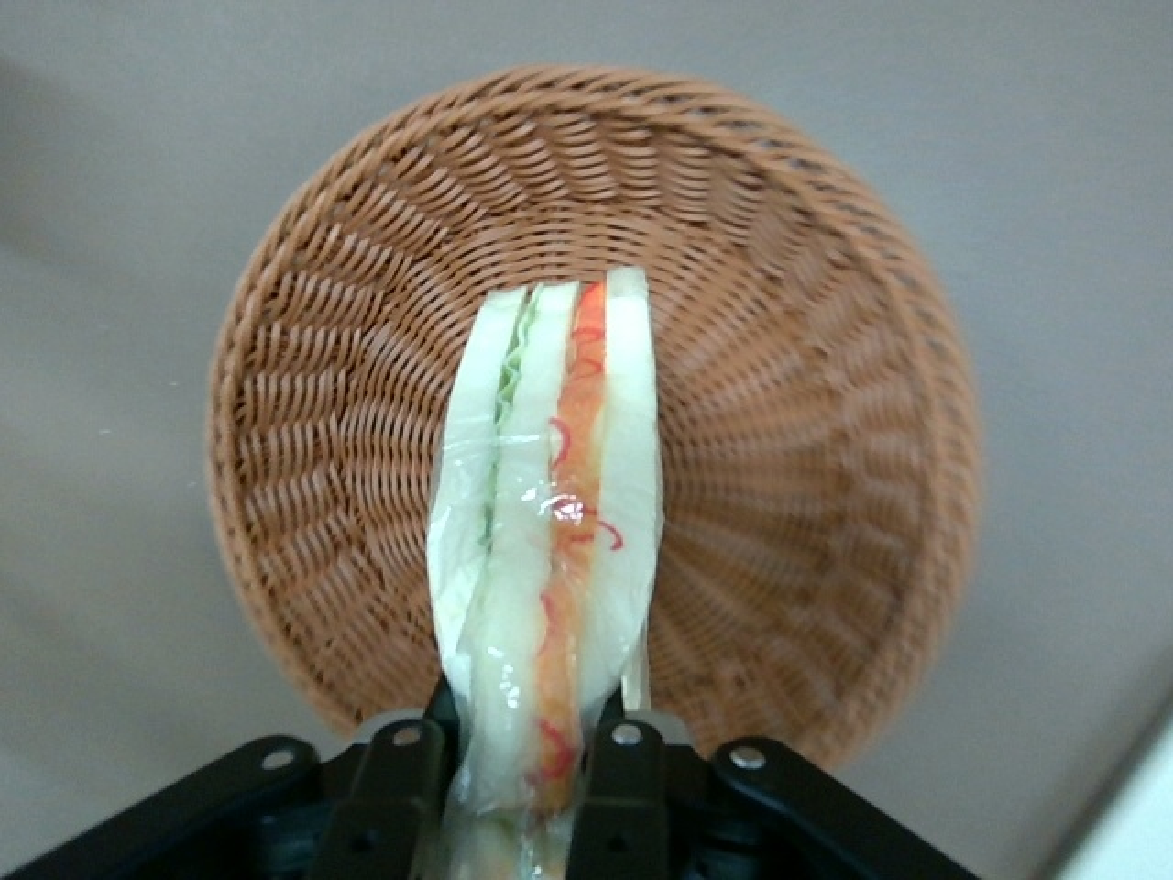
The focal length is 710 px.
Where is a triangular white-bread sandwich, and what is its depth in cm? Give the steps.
Position in the image: (545, 550)
Endpoints: (427, 572), (655, 572)
Span in pixels = 655 − 427 = 228 px
Physical span ≈ 4.8 cm
Distance from the camera = focal length × physical span ÷ span in pixels = 710 × 4.8 ÷ 228 = 14.9 cm
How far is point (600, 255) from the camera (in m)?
0.290
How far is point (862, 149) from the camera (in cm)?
28.0
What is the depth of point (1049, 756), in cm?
30.4
